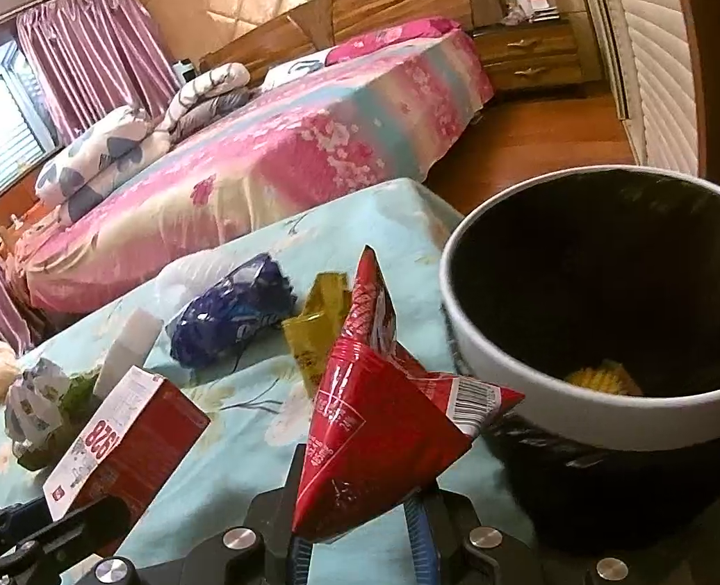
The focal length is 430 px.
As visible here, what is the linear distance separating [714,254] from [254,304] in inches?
10.69

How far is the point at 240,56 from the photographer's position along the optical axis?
7.889 feet

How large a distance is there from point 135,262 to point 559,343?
2.962 feet

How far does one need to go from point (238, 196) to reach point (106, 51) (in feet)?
8.58

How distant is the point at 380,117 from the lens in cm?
97.7

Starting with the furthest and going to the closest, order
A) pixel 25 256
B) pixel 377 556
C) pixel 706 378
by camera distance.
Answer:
pixel 25 256
pixel 706 378
pixel 377 556

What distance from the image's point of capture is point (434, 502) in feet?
0.27

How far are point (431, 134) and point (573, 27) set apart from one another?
1173mm

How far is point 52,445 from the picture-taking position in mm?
229

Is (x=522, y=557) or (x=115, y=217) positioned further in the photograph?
(x=115, y=217)

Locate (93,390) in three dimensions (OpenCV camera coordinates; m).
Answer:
(-0.190, 0.064, 0.258)

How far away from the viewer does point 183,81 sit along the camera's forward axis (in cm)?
264.8

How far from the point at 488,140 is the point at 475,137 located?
0.276 ft

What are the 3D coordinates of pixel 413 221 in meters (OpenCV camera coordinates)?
(0.038, -0.051, 0.303)

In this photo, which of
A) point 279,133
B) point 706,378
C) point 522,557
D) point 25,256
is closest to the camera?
point 522,557

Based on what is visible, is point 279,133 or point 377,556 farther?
point 279,133

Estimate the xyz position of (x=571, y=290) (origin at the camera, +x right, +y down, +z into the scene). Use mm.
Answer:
(130, -4, 243)

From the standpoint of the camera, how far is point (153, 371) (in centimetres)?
29.2

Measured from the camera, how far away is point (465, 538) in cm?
7.2

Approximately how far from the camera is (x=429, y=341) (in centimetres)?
20.4

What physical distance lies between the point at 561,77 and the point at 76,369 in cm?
201.9

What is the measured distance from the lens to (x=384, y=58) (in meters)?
1.32
